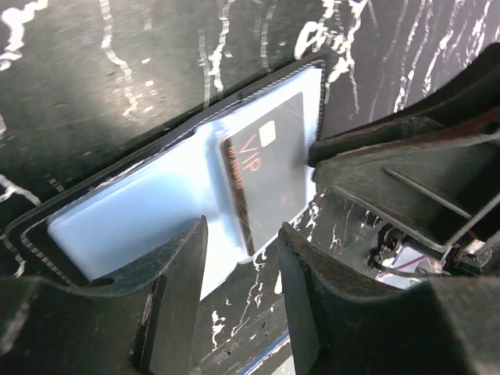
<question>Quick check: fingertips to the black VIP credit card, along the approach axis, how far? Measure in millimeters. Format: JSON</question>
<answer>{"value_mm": 30}</answer>
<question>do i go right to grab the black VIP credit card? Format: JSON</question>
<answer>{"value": true}</answer>
